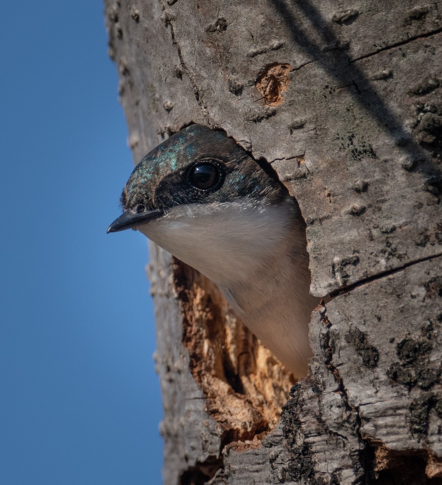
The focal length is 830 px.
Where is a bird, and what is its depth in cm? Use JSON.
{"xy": [229, 233], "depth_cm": 15.3}
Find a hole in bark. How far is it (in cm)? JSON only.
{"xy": [273, 83], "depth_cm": 13.8}
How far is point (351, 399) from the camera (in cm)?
12.6
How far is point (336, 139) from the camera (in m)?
0.130
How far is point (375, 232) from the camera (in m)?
0.127
